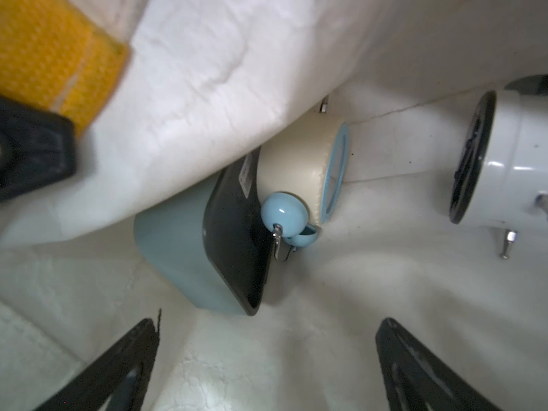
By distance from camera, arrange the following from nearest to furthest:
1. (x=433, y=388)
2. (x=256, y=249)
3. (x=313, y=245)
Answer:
1. (x=433, y=388)
2. (x=256, y=249)
3. (x=313, y=245)

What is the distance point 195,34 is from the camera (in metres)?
0.064

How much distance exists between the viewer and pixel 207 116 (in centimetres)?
7.4

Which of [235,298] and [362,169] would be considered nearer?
[235,298]

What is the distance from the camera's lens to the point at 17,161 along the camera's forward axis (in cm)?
6.1

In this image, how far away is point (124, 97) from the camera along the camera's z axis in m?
0.072

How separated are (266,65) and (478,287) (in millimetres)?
173

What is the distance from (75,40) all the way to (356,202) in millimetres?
202

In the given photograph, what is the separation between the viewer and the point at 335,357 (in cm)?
14.6

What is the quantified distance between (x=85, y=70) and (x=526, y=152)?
188mm

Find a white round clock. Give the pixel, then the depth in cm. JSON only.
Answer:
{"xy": [530, 160], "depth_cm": 11.7}

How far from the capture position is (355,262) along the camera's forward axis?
0.581 ft

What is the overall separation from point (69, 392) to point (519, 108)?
0.212 m

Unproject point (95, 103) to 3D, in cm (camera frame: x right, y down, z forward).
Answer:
(-5.6, -3.0, 7.1)

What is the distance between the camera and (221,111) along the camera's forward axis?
0.074m

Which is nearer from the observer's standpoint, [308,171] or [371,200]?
[308,171]

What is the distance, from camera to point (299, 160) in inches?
6.08

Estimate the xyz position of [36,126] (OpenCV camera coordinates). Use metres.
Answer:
(-0.065, -0.020, 0.061)
